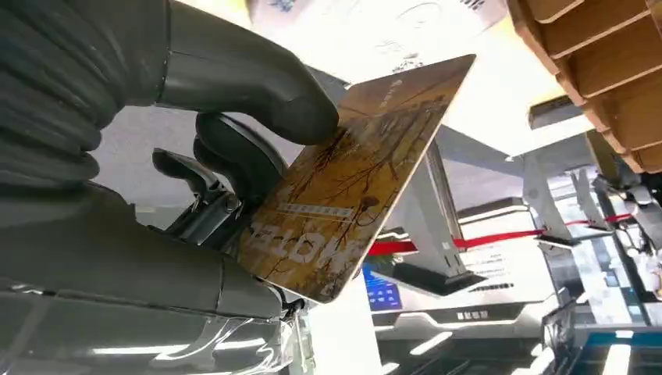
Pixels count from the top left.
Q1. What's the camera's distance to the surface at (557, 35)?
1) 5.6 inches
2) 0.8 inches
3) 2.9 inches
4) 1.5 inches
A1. 1

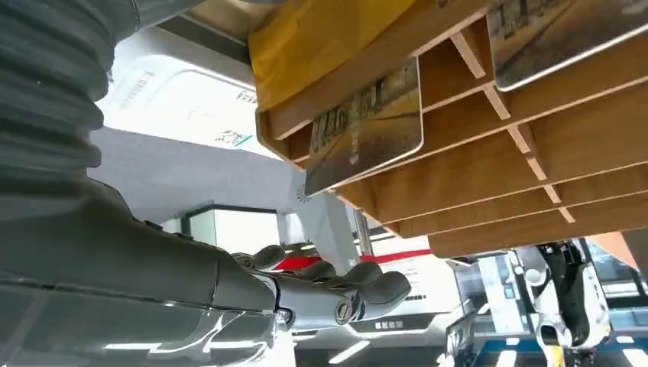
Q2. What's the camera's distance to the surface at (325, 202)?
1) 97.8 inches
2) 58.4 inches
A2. 2

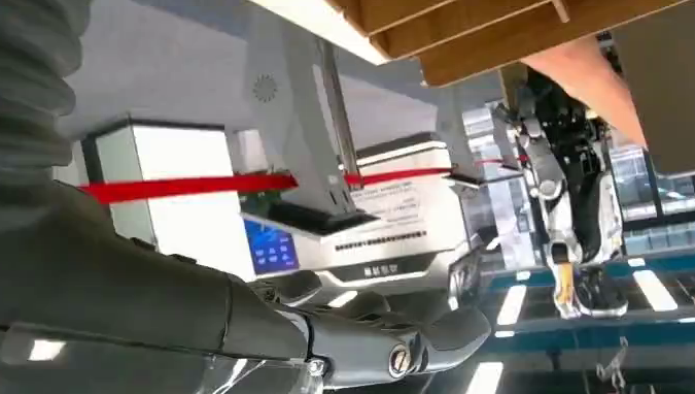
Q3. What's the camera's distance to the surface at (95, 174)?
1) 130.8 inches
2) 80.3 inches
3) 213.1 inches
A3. 1

